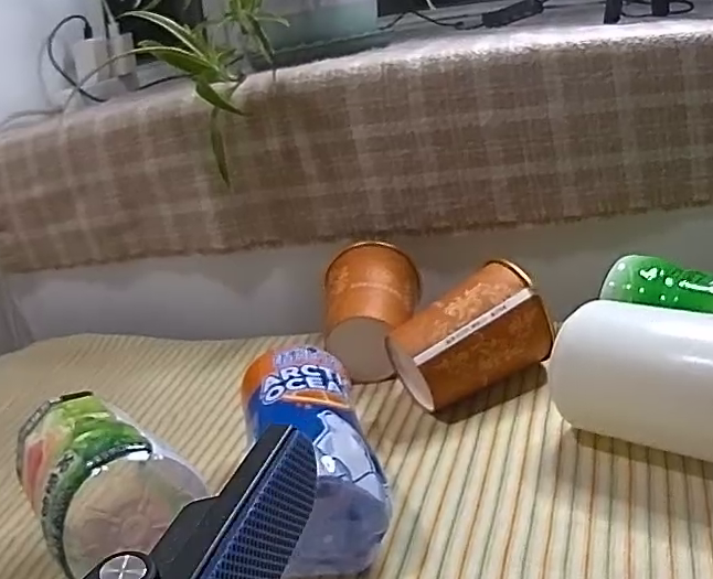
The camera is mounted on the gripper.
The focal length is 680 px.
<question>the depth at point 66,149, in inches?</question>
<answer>The depth is 23.6 inches.</answer>
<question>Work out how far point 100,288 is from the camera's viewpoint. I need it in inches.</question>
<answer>The camera is 25.8 inches from point 100,288.</answer>
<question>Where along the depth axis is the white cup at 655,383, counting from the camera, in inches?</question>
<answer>Around 11.6 inches.</answer>
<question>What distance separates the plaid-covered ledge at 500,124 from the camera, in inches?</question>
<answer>It's roughly 18.6 inches from the lens.</answer>
